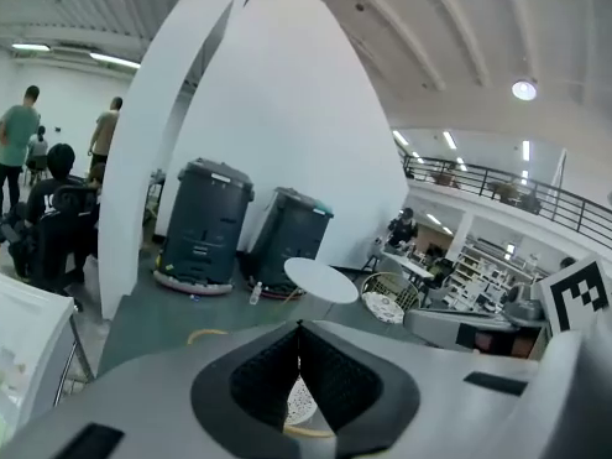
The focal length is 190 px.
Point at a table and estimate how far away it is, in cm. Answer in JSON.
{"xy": [322, 281], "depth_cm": 109.3}
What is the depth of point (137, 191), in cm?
88.8
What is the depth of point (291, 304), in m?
1.84
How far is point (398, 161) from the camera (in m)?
3.07
